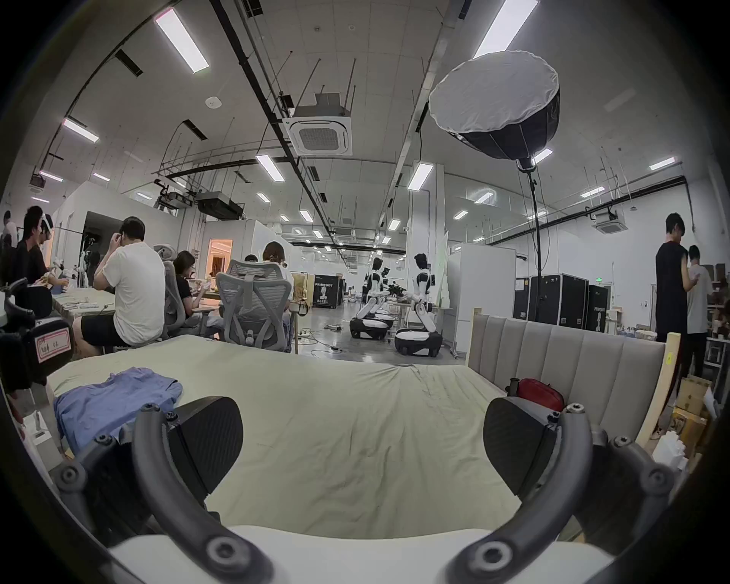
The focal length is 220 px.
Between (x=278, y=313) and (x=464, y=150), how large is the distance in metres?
6.259

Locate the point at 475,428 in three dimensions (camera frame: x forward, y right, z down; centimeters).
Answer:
(56.5, 36.7, 45.3)

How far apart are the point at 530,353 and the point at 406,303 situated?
10.821ft

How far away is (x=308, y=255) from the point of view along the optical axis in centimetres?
818.9

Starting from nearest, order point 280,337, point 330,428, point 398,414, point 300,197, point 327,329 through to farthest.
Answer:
point 330,428 → point 398,414 → point 280,337 → point 327,329 → point 300,197

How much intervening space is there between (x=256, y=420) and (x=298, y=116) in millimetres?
3474

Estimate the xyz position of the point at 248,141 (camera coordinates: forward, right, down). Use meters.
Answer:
(4.714, -3.404, -4.402)

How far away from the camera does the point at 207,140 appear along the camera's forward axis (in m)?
4.343

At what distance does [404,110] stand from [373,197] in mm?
4390

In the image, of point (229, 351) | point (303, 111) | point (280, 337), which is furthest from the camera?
point (303, 111)

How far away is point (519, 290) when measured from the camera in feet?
13.293

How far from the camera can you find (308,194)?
5822 mm

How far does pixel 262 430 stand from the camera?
1.619 ft

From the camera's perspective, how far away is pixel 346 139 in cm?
284.3

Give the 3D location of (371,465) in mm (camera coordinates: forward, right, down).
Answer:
(422, 15, 426)

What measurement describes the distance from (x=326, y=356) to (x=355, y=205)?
7.185 m

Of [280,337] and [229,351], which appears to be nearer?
[229,351]

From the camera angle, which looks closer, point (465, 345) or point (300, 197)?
point (465, 345)

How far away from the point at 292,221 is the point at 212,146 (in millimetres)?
4323

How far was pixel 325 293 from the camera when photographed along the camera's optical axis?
25.351 ft

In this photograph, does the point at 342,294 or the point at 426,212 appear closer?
the point at 426,212

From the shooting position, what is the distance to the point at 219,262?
6621 mm

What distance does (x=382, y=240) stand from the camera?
26.577 feet
